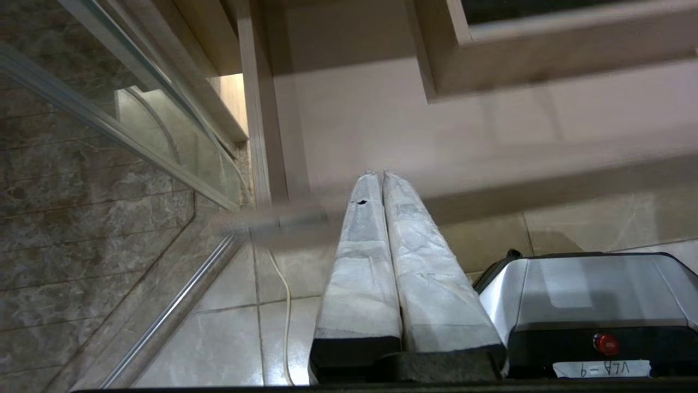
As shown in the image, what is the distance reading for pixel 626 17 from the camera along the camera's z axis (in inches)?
15.98

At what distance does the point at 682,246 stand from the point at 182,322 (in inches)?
39.43

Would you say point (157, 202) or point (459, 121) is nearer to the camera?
point (459, 121)

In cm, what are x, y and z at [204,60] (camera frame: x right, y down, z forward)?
(-20.7, -20.5, 52.1)

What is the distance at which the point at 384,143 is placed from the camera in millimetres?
499

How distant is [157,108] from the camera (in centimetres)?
41.6

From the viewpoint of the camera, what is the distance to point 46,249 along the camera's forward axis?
681mm

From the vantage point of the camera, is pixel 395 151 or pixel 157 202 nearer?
pixel 395 151

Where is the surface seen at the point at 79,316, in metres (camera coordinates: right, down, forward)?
(-0.493, 0.217, 0.654)

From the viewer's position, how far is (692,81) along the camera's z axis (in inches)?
20.09

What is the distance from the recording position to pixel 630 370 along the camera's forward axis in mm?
449

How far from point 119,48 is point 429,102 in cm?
38.1

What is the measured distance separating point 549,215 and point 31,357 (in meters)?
1.032

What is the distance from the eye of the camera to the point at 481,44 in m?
0.414

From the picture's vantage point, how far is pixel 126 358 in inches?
23.55

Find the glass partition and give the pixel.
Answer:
(137, 125)

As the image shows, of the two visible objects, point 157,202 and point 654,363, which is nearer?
point 654,363

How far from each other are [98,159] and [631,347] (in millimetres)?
952
